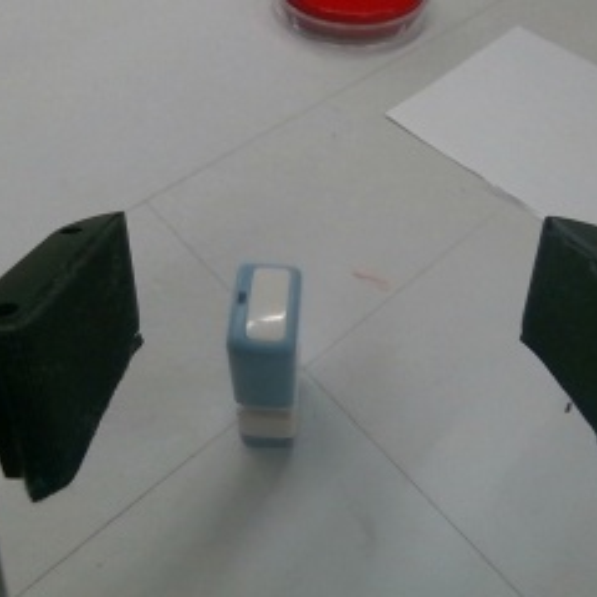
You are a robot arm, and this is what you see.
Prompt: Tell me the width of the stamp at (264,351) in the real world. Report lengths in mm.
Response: Somewhere near 13 millimetres.

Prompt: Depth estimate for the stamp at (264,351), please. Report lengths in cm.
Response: 11.1 centimetres, roughly.

